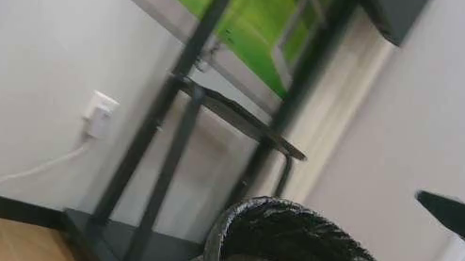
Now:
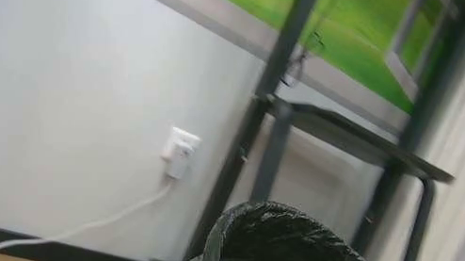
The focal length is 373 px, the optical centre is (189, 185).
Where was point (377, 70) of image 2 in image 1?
[265, 61]
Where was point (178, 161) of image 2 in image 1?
[98, 122]
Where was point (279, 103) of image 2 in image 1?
[193, 86]
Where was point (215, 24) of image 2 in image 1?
[143, 1]
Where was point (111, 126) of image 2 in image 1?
[38, 84]
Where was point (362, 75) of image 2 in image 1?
[254, 64]
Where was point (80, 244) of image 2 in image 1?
out of view
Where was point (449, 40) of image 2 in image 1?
[317, 47]
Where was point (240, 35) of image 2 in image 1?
[163, 15]
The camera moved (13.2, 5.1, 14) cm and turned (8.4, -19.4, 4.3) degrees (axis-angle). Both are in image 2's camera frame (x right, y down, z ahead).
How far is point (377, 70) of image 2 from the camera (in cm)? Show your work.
Same point in image 1: (265, 61)
Lens distortion: small
Corrected for the turn = (265, 61) rotated by (-8.4, 19.4, -4.3) degrees = (397, 97)
Parallax in y = 97 - 70 = 27 px
Pixels from centre = 97 - 185 = -88 px
Depth = (focal length * move down - pixels from centre * move ahead) / parallax = (373 * 5.1 - (-88) * 14) / 27 = (1902.3 - (-1232)) / 27 = 3134.3 / 27 = 116.1 cm
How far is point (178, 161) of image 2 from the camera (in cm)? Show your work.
Same point in image 1: (98, 122)
Lens distortion: small
Corrected for the turn = (98, 122) rotated by (-8.4, 19.4, -4.3) degrees = (224, 181)
Parallax in x = 224 - 178 = 46 px
Pixels from centre = 224 - 189 = 35 px
Depth = (focal length * move right - pixels from centre * move ahead) / parallax = (373 * 13.2 - 35 * 14) / 46 = (4923.6 - 490) / 46 = 4433.6 / 46 = 96.4 cm
